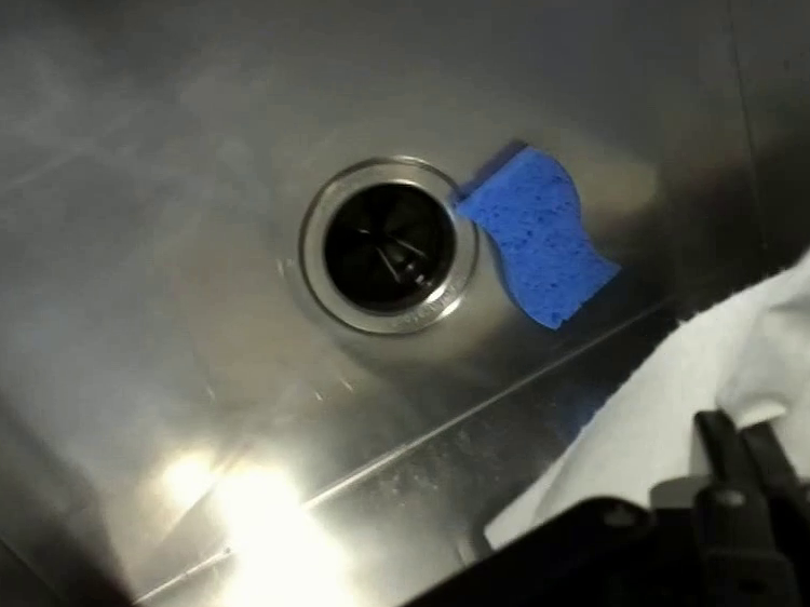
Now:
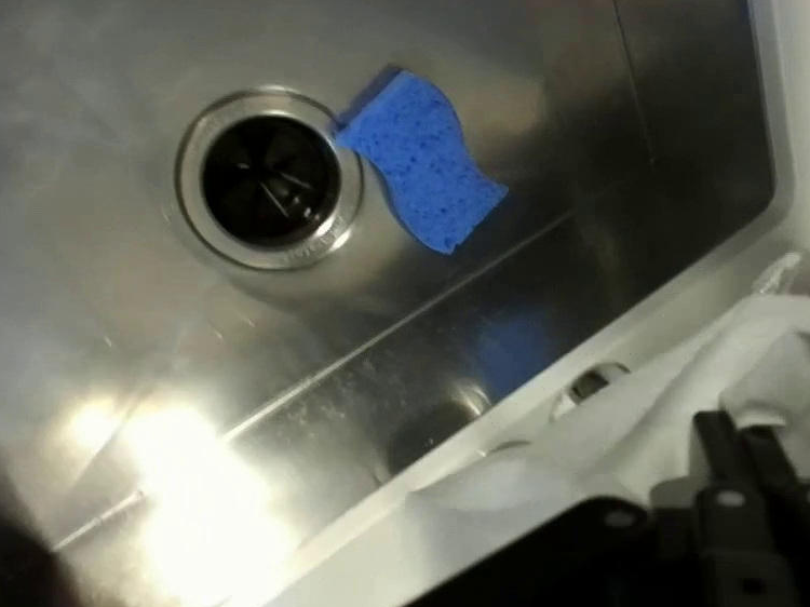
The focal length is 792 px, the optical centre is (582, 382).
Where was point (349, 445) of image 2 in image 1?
[437, 518]
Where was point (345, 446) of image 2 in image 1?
[433, 518]
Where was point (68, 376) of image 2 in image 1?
[172, 427]
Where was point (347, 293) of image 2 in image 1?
[448, 361]
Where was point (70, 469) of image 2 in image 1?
[164, 520]
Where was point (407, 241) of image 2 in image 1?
[514, 313]
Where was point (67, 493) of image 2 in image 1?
[158, 544]
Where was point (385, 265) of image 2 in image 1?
[489, 336]
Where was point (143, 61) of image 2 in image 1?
[282, 126]
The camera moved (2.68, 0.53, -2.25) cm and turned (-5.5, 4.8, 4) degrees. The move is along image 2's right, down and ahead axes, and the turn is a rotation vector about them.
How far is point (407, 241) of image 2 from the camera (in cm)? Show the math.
Same point in image 1: (514, 313)
Lens distortion: small
Corrected for the turn = (514, 313) rotated by (5.5, -4.8, -4) degrees = (438, 242)
Parallax in x = 438 - 407 = 31 px
Pixels from centre = 438 - 582 = -144 px
Depth = (focal length · move right - pixels from centre · move ahead) / parallax = (792 · 2.68 - (-144) · (-2.25)) / 31 = (2122.56 - 324) / 31 = 1798.56 / 31 = 58.0 cm
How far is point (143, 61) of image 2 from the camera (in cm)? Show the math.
Same point in image 1: (282, 126)
Lens distortion: small
Corrected for the turn = (282, 126) rotated by (5.5, -4.8, -4) degrees = (169, 53)
Parallax in x = 169 - 143 = 26 px
Pixels from centre = 169 - 582 = -413 px
Depth = (focal length · move right - pixels from centre · move ahead) / parallax = (792 · 2.68 - (-413) · (-2.25)) / 26 = (2122.56 - 929.25) / 26 = 1193.31 / 26 = 45.9 cm
